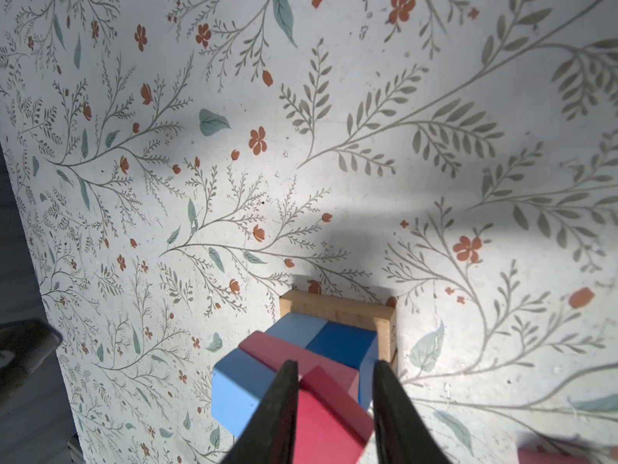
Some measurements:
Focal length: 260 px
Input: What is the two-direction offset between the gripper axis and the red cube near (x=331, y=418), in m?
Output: Left 0.001 meters / down 0.009 meters.
